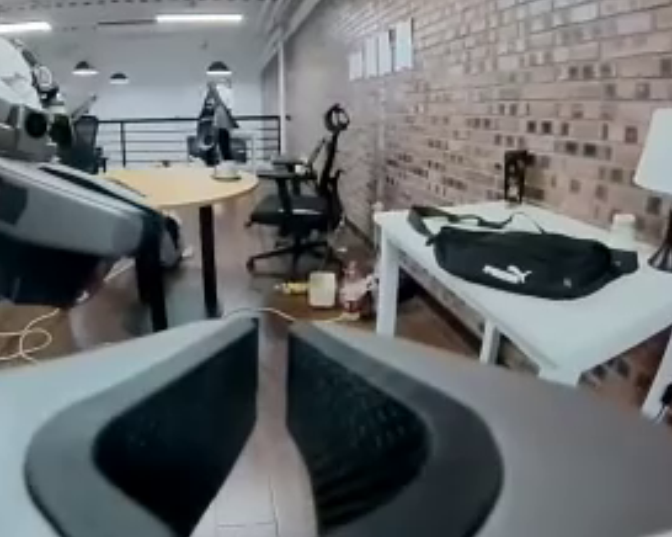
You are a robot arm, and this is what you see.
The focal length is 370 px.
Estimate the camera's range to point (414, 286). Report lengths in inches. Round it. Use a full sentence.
Looking through the camera, point (414, 286) is about 95 inches away.

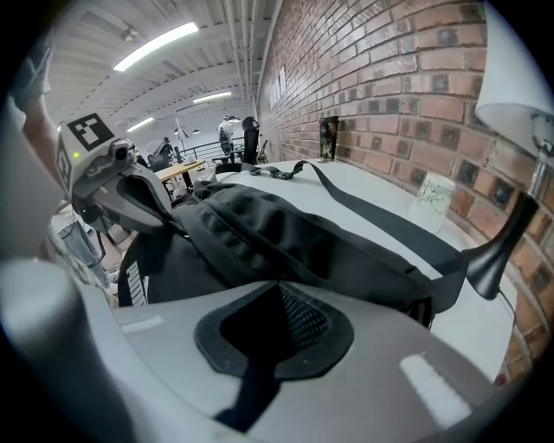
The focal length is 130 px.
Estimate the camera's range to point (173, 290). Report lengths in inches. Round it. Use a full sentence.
Looking through the camera, point (173, 290) is about 4 inches away.

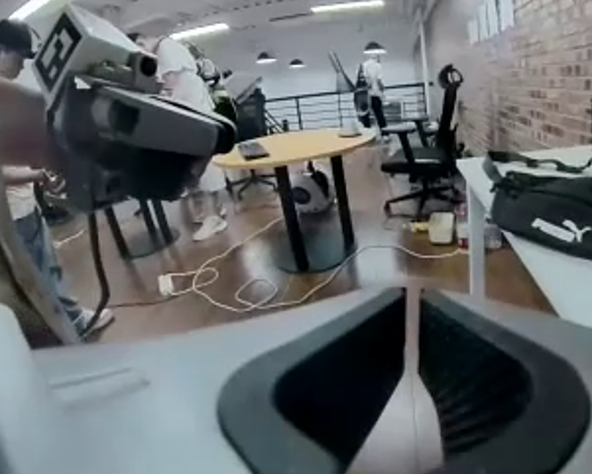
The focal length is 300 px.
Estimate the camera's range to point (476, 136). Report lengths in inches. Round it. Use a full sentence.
Looking through the camera, point (476, 136) is about 98 inches away.

